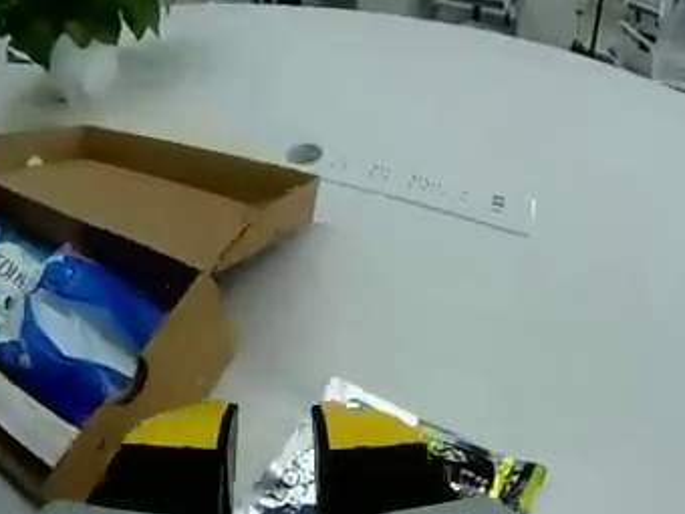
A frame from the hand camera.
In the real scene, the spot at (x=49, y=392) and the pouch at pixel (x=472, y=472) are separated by 26.1 centimeters, point to point.
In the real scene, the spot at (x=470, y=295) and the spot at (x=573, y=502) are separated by 18.2 centimeters, point to point.
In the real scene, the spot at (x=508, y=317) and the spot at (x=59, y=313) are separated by 31.7 centimeters, point to point.
